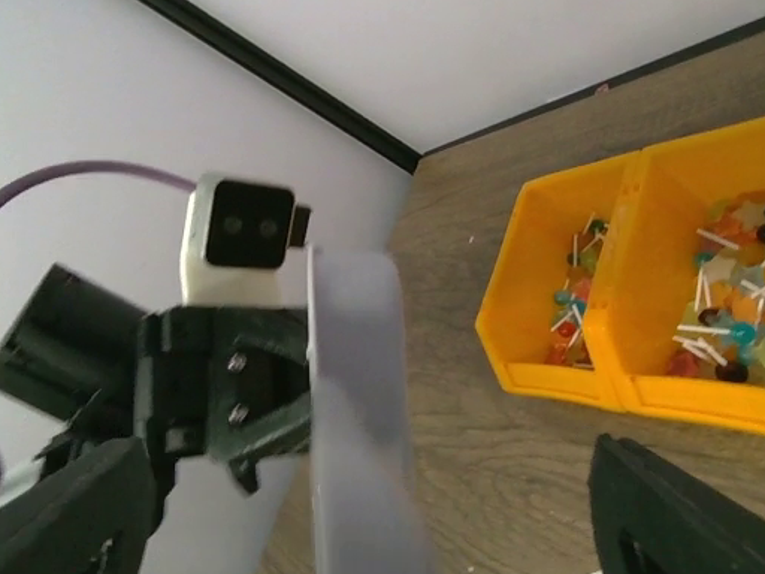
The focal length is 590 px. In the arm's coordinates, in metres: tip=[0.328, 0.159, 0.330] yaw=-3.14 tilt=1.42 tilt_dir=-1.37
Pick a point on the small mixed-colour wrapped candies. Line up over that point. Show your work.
Small mixed-colour wrapped candies: at (728, 307)
Going straight down, the gripper lands: right of the picture
Gap right in the picture ≈ 0.003 m
Gap up in the picture ≈ 0.228 m
Picture right, in the arm's axes = (cos(yaw), sin(yaw)) = (cos(-3.14), sin(-3.14)) = (-1.000, -0.002)
Picture up, in the arm's axes = (-sin(yaw), cos(yaw)) = (0.002, -1.000)
Move = gap right × picture right + gap up × picture up = 0.003 × (-1.000, -0.002) + 0.228 × (0.002, -1.000) = (-0.003, -0.228) m
New position = tip + move = (0.328, 0.159) + (-0.003, -0.228) = (0.325, -0.069) m
Distance to move = √((-0.003)² + (-0.228)²) = 0.228 m
Lined up before moving (within 0.02 m)? 0.228 ≥ 0.02, so no
